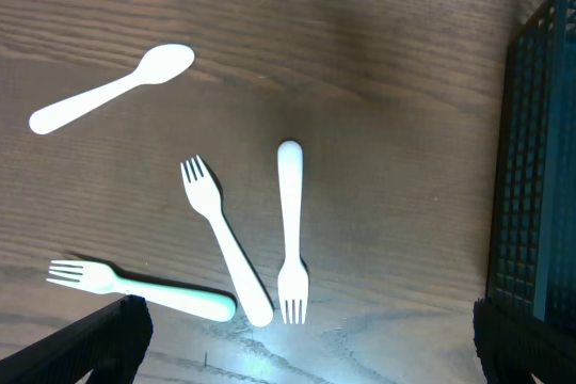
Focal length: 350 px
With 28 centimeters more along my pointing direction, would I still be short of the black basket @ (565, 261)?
nope

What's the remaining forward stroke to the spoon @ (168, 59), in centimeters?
about 26.7 centimeters

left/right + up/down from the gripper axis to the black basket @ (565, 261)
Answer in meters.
right by 0.230 meters, down by 0.117 meters

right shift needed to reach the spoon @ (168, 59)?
nope

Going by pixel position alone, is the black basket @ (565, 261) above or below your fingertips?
above

